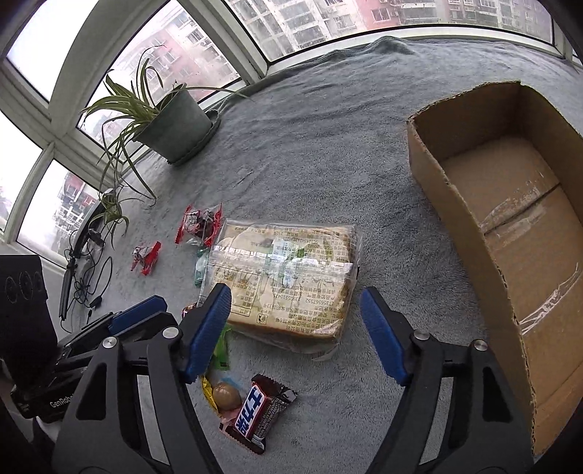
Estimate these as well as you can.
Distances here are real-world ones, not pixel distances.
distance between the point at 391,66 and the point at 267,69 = 27cm
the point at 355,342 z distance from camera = 15cm
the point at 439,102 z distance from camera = 12cm
